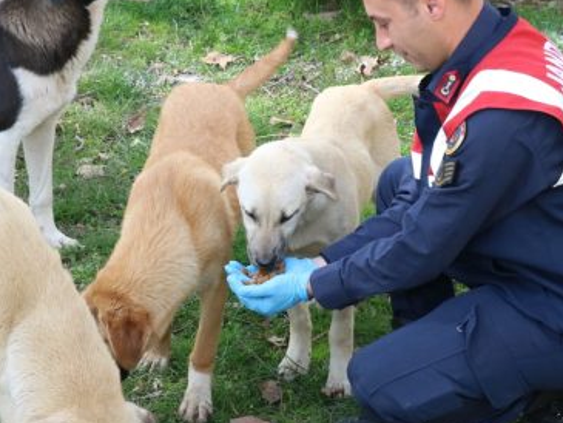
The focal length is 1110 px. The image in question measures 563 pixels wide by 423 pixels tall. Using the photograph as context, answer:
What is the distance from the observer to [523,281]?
396 cm

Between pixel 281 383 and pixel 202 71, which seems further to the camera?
pixel 202 71

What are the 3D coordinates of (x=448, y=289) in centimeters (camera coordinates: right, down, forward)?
(70, 33, 466)

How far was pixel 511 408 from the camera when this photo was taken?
414cm

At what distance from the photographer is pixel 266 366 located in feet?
16.5

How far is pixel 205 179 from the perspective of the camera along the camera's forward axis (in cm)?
485

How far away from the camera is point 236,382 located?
492cm

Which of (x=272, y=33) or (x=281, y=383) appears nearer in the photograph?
(x=281, y=383)

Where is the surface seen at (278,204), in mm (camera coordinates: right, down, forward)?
(-13, -28, 4543)

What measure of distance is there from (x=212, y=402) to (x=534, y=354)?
1.47m

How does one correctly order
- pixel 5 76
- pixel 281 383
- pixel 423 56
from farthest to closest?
pixel 5 76
pixel 281 383
pixel 423 56

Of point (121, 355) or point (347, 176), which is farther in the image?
point (347, 176)

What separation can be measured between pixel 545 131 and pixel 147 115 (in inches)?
167

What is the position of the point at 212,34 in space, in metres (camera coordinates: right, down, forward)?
(-0.53, -1.35, 8.52)

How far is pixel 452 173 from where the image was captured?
366 cm

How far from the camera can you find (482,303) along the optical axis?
4027 mm

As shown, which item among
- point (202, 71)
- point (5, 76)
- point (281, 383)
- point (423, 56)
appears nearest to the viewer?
point (423, 56)

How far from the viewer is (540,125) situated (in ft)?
11.8

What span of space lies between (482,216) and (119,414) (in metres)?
1.34

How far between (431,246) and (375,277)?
26 centimetres

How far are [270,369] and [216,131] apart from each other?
122 centimetres

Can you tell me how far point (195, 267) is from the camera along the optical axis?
14.9 feet

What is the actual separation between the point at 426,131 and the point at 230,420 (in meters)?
1.45
